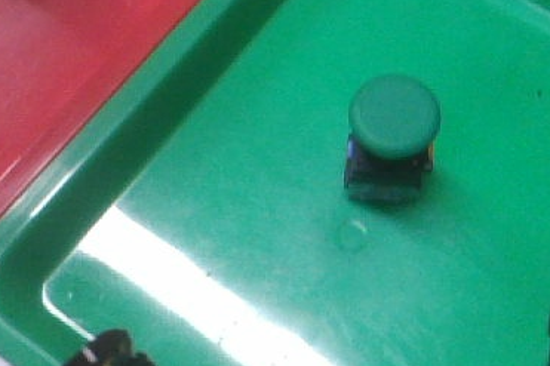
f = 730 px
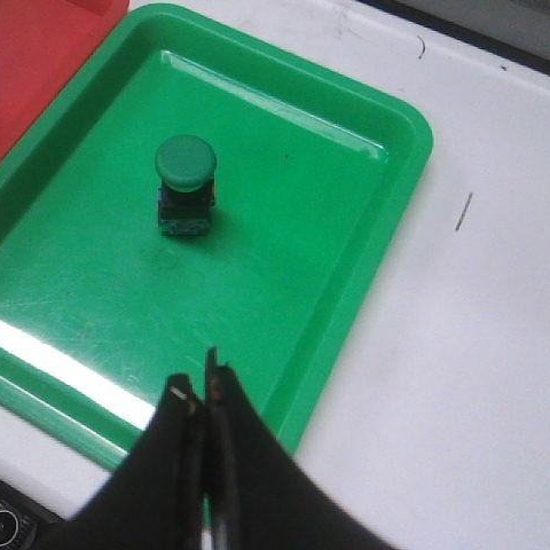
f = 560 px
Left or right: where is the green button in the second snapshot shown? left
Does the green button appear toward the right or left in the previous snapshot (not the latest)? right
